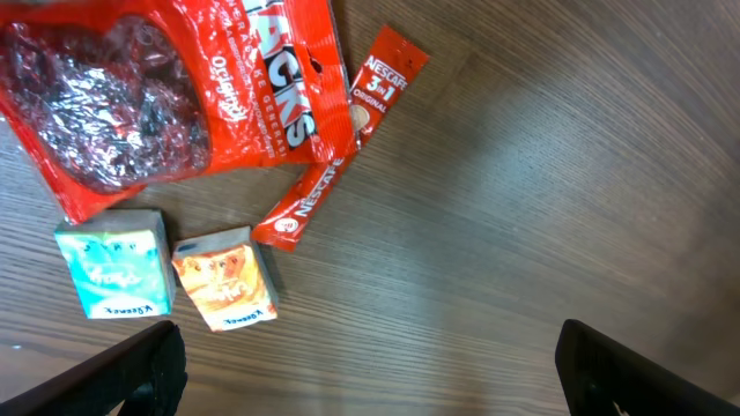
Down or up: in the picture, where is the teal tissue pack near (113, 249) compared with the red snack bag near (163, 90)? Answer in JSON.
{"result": "down"}

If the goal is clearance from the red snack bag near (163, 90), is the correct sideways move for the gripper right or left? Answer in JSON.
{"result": "right"}

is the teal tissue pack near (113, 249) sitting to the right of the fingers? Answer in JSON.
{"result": false}

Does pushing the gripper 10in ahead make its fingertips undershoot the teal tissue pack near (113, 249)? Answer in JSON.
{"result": false}

